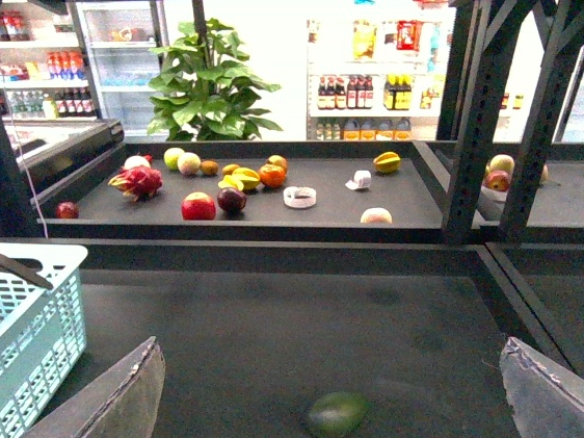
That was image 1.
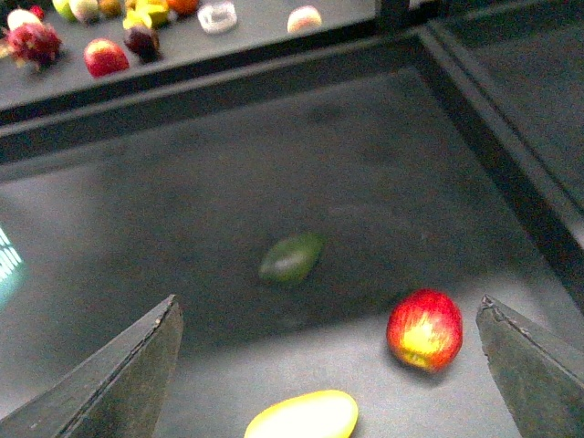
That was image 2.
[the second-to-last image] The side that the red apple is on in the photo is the left.
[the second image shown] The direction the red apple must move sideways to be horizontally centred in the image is left.
